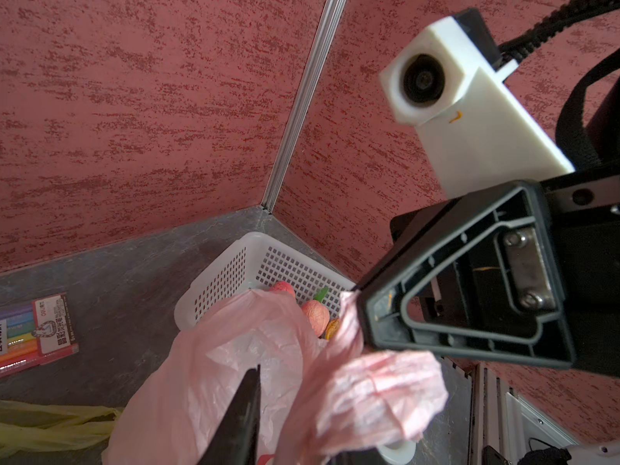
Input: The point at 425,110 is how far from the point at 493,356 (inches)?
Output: 3.9 in
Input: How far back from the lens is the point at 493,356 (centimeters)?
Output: 9.3 cm
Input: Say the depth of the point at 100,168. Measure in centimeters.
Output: 41.4 cm
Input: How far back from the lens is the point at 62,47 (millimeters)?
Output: 302 mm
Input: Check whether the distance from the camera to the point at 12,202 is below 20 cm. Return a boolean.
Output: false
